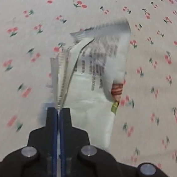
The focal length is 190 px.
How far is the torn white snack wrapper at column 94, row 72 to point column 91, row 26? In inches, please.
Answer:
4.5 inches.
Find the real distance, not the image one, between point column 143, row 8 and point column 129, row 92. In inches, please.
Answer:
5.9 inches.
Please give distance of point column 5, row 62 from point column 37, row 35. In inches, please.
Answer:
1.9 inches.
